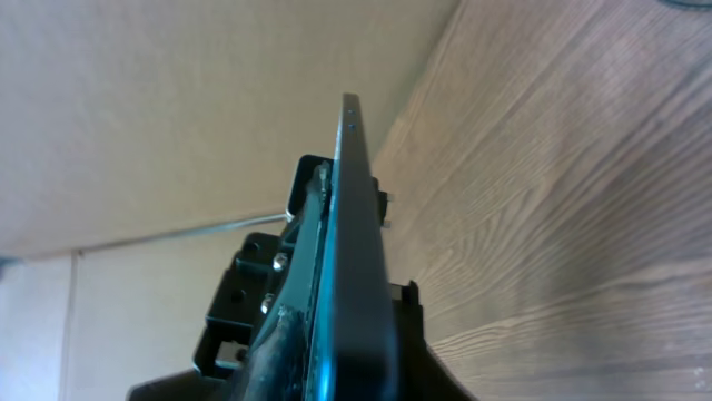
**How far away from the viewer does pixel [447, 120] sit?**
524 mm

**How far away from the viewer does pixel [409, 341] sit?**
75 mm

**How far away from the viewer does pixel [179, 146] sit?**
555 mm

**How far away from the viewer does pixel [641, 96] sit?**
296 mm

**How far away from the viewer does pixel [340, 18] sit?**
436 mm

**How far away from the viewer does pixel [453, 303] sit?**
584 mm

